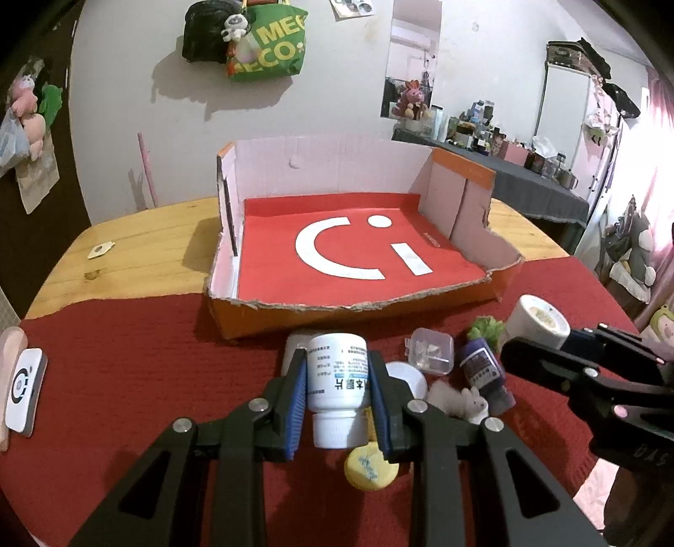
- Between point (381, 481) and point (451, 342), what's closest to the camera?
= point (381, 481)
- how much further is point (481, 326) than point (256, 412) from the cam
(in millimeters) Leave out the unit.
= 111
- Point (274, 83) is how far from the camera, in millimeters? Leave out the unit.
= 892
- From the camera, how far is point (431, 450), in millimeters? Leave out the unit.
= 58
